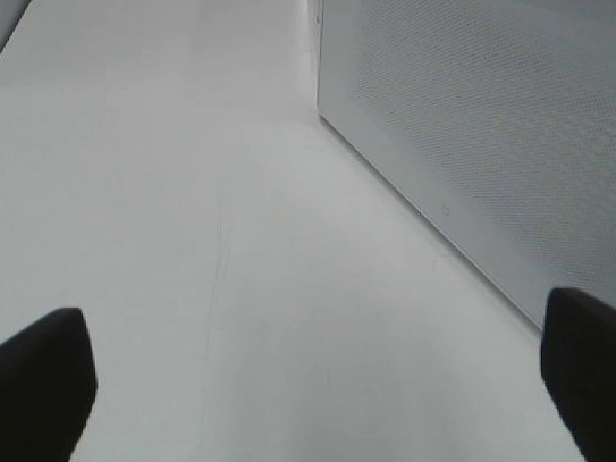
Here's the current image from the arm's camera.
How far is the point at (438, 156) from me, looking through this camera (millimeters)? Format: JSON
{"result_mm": 419}
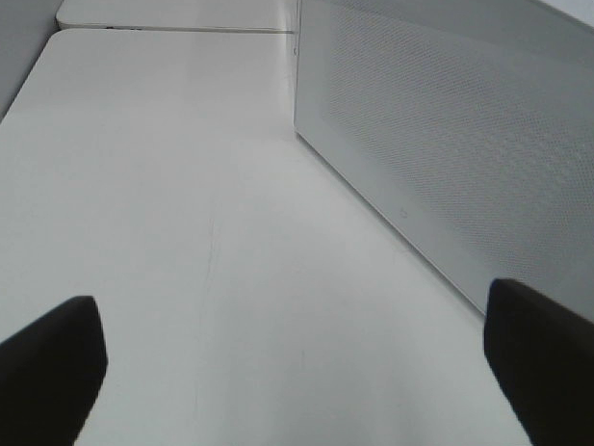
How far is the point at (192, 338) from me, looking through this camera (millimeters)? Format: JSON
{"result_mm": 386}
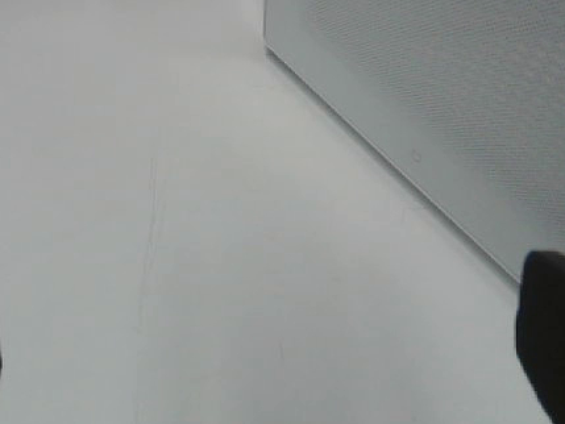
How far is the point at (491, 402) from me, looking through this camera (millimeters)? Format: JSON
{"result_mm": 372}
